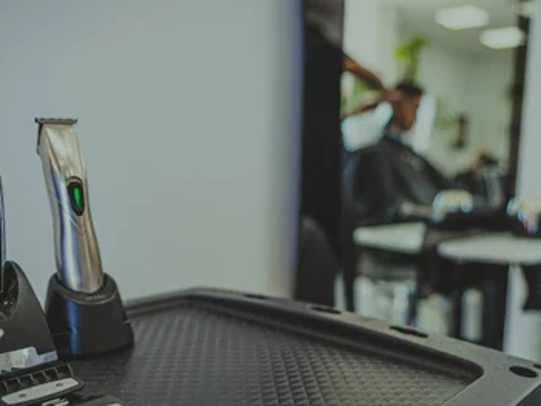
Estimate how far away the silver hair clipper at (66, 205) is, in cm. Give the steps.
Endpoints: (54, 118), (84, 294)
True size ≈ 16.1 cm
Size in the image = √((84 − 54)² + (294 − 118)²) = 179 px
Focal length ≈ 580 px
Distance = focal length × true size ÷ size in the image = 580 × 16.1 ÷ 179 = 52.2 cm
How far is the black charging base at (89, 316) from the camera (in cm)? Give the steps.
Endpoints: (45, 316), (127, 316)
True size ≈ 7.5 cm
Size in the image = 127 − 45 = 82 px
Distance = focal length × true size ÷ size in the image = 580 × 7.5 ÷ 82 = 53.0 cm
